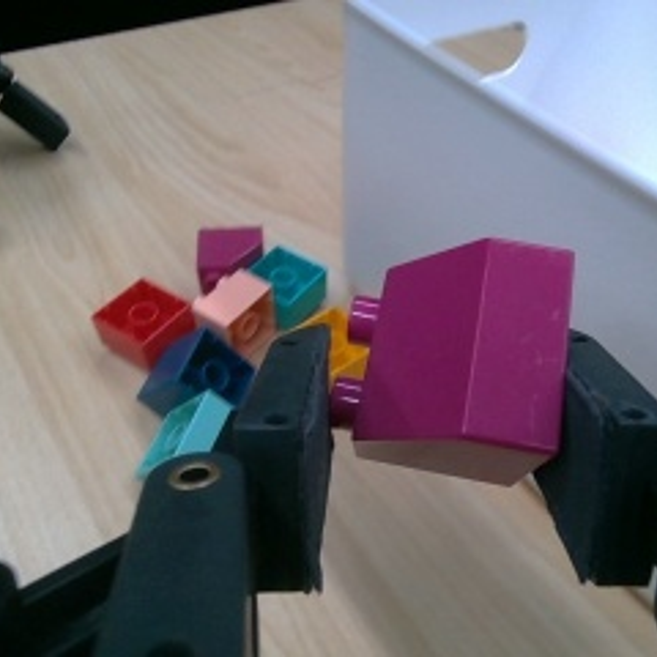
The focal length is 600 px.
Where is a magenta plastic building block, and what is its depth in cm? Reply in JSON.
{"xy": [458, 406], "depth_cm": 8.3}
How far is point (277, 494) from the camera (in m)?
0.07
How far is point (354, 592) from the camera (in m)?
0.21
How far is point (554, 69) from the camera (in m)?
0.32
